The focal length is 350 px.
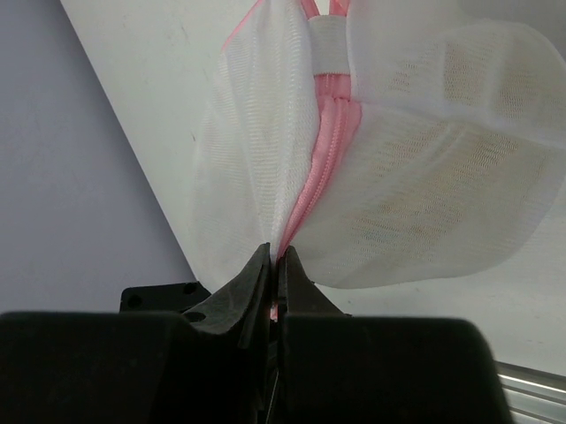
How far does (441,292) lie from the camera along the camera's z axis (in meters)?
0.35

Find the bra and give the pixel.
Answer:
(424, 203)

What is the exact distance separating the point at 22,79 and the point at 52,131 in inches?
3.70

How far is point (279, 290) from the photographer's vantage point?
96 millimetres

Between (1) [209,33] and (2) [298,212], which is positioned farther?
(1) [209,33]

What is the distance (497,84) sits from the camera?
18.4 centimetres

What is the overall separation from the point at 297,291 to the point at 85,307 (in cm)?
67.1

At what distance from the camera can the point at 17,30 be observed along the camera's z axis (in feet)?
1.92

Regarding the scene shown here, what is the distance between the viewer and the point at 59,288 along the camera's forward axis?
0.60 metres

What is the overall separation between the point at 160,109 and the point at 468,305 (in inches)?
19.32

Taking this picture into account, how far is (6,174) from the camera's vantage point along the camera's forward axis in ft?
1.85

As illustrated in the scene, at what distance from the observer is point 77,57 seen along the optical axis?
64.4 cm

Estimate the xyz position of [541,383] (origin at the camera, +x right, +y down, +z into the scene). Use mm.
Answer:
(229, 158, 313)

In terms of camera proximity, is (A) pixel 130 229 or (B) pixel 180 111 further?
(A) pixel 130 229

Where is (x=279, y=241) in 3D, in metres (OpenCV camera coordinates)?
(-0.004, 0.011, 0.127)

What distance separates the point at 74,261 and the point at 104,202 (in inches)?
4.65

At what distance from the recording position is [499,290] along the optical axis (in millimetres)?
306

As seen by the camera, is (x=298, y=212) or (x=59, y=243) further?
(x=59, y=243)
